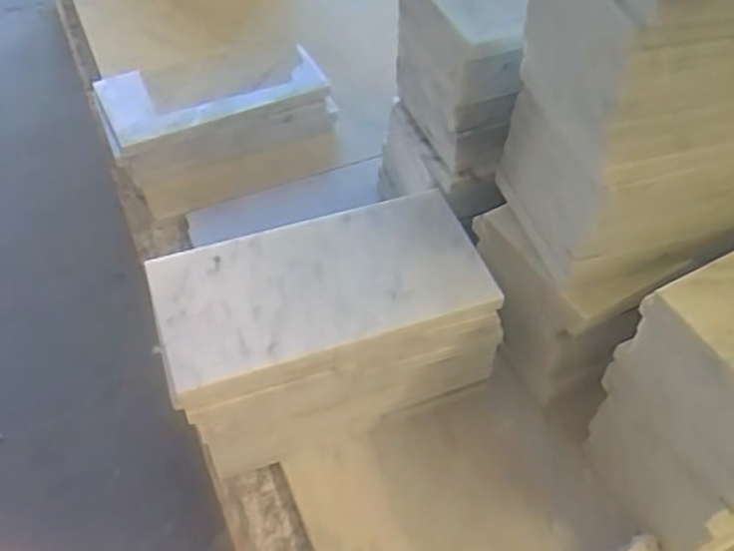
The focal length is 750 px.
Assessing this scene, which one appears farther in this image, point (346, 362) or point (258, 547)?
point (258, 547)

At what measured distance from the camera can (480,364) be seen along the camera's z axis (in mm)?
394

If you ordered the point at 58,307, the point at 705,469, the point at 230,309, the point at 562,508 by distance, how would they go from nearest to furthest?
1. the point at 705,469
2. the point at 230,309
3. the point at 562,508
4. the point at 58,307

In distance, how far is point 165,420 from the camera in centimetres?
133.7

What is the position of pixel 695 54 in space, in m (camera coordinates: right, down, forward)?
(0.113, -0.076, 0.260)

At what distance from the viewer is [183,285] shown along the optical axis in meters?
0.352

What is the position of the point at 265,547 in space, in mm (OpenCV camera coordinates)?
(-51, 138, 383)

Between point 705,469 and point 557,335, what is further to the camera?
point 557,335

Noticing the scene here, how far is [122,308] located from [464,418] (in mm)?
1189

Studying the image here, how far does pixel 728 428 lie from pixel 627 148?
4.44 inches

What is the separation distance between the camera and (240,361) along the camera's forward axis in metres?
0.324

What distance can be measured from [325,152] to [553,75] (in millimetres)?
270

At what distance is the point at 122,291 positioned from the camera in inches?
59.31

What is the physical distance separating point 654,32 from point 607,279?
12.8 cm

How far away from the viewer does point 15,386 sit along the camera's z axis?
140.5cm

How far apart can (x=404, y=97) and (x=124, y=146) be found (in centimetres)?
19.3

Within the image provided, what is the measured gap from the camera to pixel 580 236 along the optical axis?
0.327 metres

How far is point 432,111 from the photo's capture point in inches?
16.55

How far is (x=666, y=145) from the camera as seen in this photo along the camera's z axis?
291 mm

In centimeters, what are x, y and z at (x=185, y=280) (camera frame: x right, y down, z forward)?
(-8.5, 0.3, 35.4)

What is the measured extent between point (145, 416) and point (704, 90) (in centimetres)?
123.5

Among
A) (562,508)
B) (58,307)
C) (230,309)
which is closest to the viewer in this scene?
(230,309)

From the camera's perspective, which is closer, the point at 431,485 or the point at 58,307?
the point at 431,485
